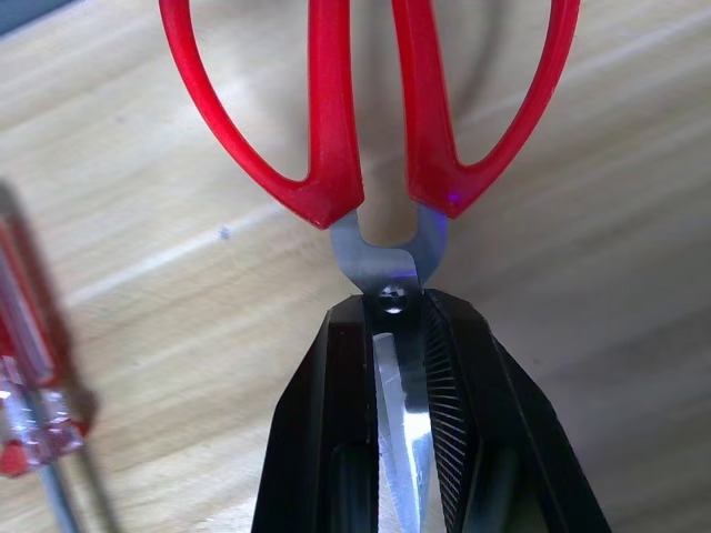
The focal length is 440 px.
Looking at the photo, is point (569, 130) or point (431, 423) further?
point (569, 130)

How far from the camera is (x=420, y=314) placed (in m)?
0.096

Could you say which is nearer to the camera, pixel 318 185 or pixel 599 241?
pixel 318 185

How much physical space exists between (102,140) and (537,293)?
0.149 m

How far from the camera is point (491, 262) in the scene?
0.418ft

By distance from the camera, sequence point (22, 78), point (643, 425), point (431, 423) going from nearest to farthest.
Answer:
point (431, 423), point (643, 425), point (22, 78)

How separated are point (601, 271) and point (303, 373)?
3.84 inches

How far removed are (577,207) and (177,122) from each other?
129 mm

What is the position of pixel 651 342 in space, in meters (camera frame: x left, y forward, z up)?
(-0.084, 0.122, -0.021)

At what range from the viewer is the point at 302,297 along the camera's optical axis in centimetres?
13.4

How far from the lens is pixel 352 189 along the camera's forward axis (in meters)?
0.091

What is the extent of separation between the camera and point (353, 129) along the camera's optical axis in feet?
0.289

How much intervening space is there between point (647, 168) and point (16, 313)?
7.74 inches

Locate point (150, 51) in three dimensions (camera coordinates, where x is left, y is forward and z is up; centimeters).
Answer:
(7.0, 14.8, 7.5)

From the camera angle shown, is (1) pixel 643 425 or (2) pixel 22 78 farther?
(2) pixel 22 78

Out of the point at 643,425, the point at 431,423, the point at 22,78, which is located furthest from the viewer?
the point at 22,78

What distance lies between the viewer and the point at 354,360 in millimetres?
72

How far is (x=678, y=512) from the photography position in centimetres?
11.8

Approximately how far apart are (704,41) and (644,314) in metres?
0.085

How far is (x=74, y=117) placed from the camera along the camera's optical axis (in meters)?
0.148

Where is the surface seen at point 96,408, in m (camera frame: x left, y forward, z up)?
(0.082, 0.136, -0.044)

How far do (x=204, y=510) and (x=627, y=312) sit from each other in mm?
137

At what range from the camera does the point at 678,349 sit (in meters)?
0.122
